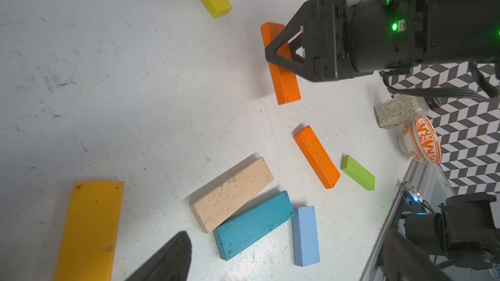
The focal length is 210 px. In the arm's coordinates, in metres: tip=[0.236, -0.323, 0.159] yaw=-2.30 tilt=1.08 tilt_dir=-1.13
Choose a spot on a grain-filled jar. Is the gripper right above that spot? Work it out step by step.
Grain-filled jar: pixel (400, 110)
Going straight down, the gripper lands at: (187, 233)
Error right in the picture ≈ 0.363 m
Error up in the picture ≈ 0.205 m
Picture right, in the arm's axes = (cos(yaw), sin(yaw)) = (cos(-2.30), sin(-2.30)) = (-0.666, -0.746)
Picture up, in the arm's axes = (-sin(yaw), cos(yaw)) = (0.746, -0.666)
Move = error right × picture right + error up × picture up = 0.363 × (-0.666, -0.746) + 0.205 × (0.746, -0.666) = (-0.089, -0.407) m
Target = tip + move = (0.236, -0.323) + (-0.089, -0.407) = (0.147, -0.730) m
Distance to move = √((-0.089)² + (-0.407)²) = 0.417 m
Lined up (within 0.02 m)? 0.417 ≥ 0.02, so no
